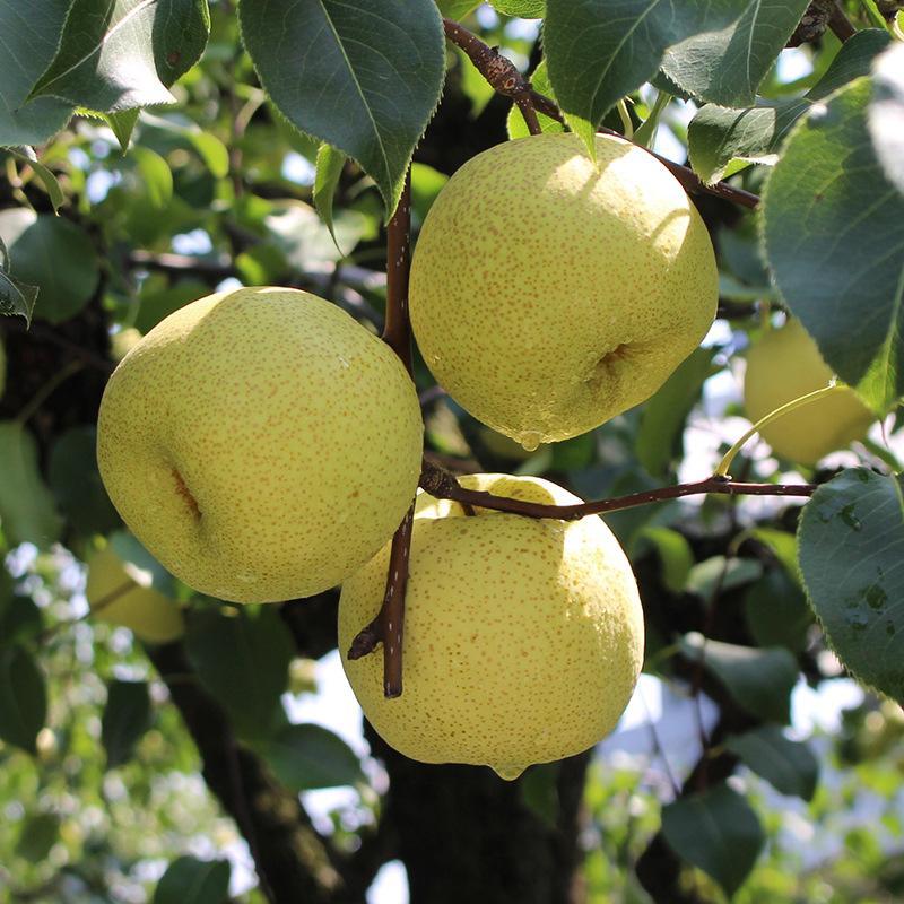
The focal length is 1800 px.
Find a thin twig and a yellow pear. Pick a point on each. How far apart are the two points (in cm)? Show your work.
Thin twig: at (402, 536), depth ~ 50.1 cm
Yellow pear: at (260, 444), depth ~ 45.3 cm
Gap in the image plane ~ 4.3 cm
Depth gap = 50.1 - 45.3 = 4.8 cm
Straight-line distance = sqrt(gap in the image plane**2 + depth gap**2) = sqrt(4.3**2 + 4.8**2) = 6.4 cm
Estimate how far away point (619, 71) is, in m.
0.435
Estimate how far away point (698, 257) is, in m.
0.487
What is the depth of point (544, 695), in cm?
50.1
